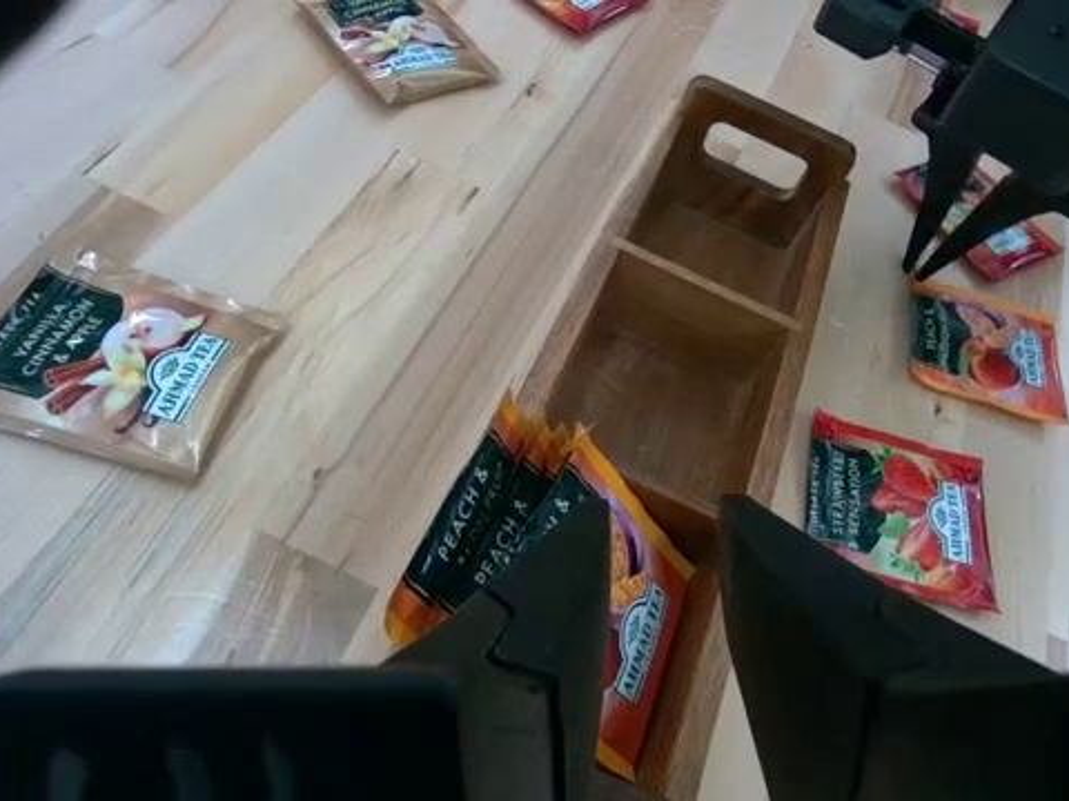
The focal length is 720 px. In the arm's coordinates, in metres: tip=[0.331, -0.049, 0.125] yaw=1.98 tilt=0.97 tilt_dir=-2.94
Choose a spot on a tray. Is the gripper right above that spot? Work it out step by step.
Tray: pixel (667, 383)
Spot straight below the gripper: (517, 701)
Offset right in the picture ≈ 0.046 m
Offset up in the picture ≈ 0.112 m
Picture right, in the arm's axes = (cos(yaw), sin(yaw)) = (cos(1.98), sin(1.98)) = (-0.398, 0.917)
Picture up, in the arm's axes = (-sin(yaw), cos(yaw)) = (-0.917, -0.398)
Move = offset right × picture right + offset up × picture up = 0.046 × (-0.398, 0.917) + 0.112 × (-0.917, -0.398) = (-0.121, -0.002) m
Target = tip + move = (0.331, -0.049) + (-0.121, -0.002) = (0.210, -0.051) m
Length of the move = √((-0.121)² + (-0.002)²) = 0.121 m
Lined up (within 0.02 m)? 0.121 ≥ 0.02, so no
